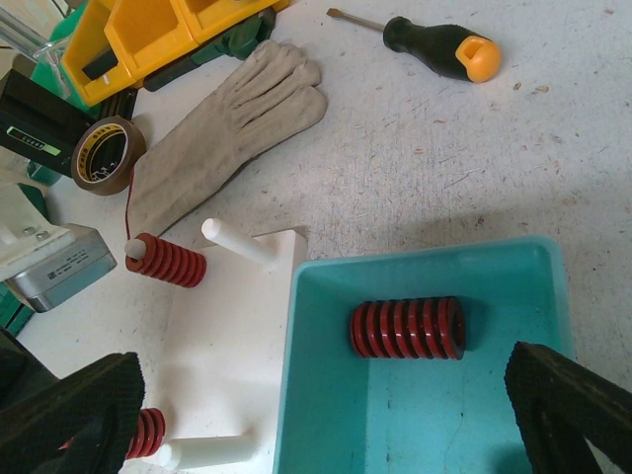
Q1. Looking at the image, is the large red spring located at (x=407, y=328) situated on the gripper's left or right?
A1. right

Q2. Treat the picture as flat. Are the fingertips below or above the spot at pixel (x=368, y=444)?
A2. above

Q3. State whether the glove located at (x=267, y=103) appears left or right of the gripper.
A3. left

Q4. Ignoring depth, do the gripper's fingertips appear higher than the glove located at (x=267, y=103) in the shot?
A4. no

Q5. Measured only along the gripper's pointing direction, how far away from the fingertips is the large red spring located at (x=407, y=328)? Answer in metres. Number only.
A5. 0.077

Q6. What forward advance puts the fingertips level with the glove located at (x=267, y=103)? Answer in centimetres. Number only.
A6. 27.7

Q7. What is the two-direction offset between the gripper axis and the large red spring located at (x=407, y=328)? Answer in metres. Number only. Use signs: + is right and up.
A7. 0.044, -0.052

